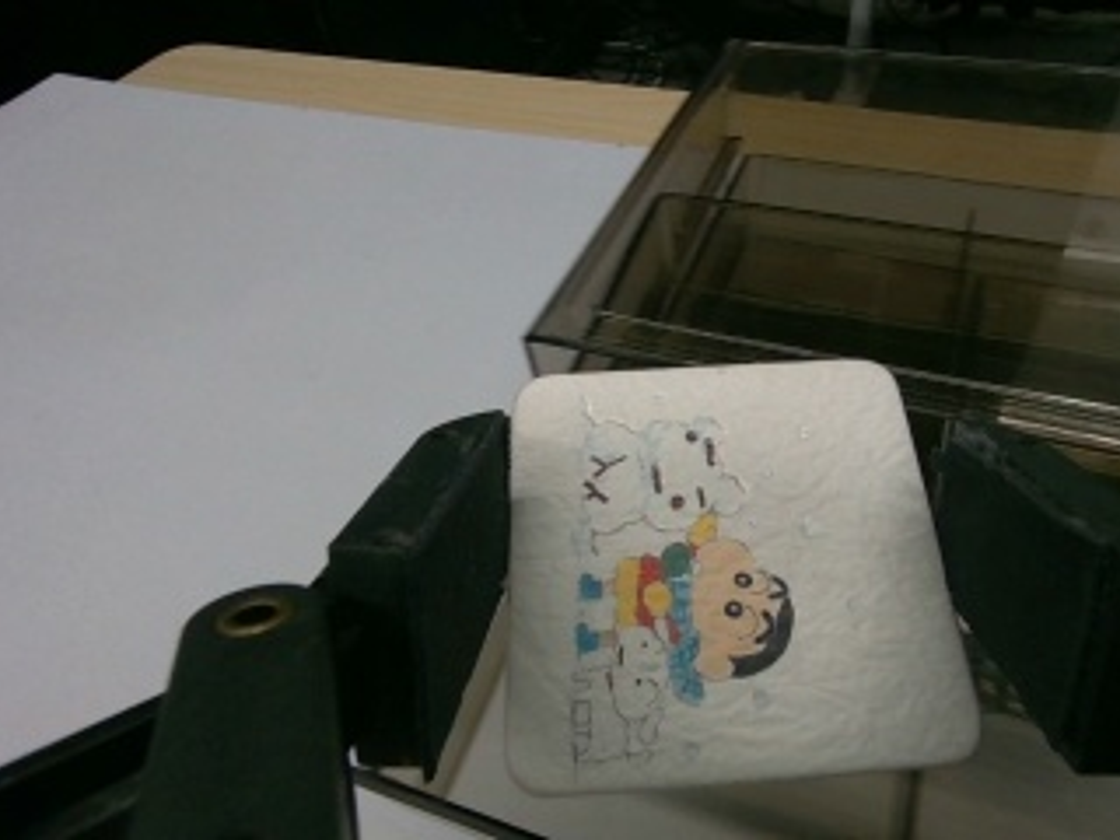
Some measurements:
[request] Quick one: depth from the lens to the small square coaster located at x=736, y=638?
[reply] Around 85 mm.
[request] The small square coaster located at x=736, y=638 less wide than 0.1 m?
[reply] yes
